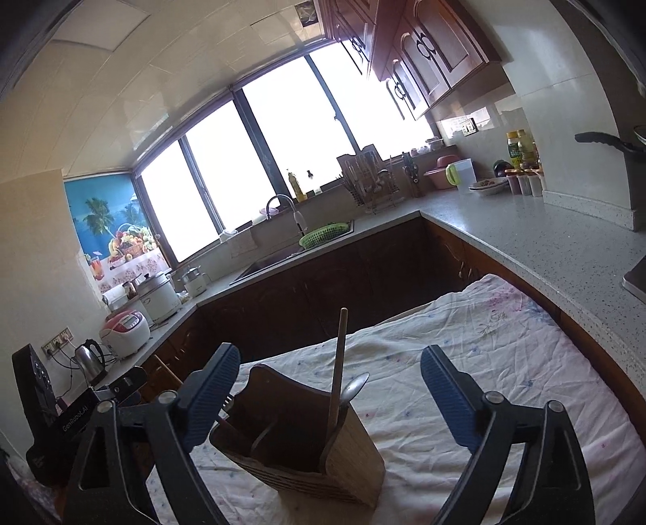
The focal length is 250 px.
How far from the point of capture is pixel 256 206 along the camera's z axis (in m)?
1.918

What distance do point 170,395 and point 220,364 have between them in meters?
0.027

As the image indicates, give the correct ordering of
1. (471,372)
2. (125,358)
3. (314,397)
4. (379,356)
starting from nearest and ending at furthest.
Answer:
(314,397), (471,372), (379,356), (125,358)

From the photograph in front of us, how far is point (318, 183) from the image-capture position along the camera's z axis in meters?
1.743

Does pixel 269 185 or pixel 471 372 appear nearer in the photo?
pixel 471 372

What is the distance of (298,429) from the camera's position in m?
0.200

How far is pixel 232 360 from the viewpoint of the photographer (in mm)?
105

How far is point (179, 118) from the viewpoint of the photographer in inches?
62.96

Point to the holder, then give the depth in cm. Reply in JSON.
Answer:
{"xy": [299, 448], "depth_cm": 18.6}

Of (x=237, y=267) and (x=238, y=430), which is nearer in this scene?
(x=238, y=430)

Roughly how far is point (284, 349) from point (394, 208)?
107.2cm

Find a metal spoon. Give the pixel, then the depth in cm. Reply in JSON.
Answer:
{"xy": [355, 386], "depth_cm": 17.5}

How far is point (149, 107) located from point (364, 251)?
6.251 feet

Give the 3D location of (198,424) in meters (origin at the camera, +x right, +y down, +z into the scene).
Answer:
(-0.048, 0.054, 0.070)

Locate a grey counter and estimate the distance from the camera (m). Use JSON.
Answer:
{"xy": [525, 230], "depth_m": 0.448}

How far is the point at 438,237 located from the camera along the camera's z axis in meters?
0.953

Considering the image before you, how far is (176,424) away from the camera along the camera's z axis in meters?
0.064

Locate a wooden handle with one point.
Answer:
[338, 372]

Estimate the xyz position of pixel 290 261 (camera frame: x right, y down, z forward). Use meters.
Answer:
(-0.197, -0.083, 1.273)

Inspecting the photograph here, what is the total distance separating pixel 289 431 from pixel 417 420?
0.173m

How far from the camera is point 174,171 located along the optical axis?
1839 mm
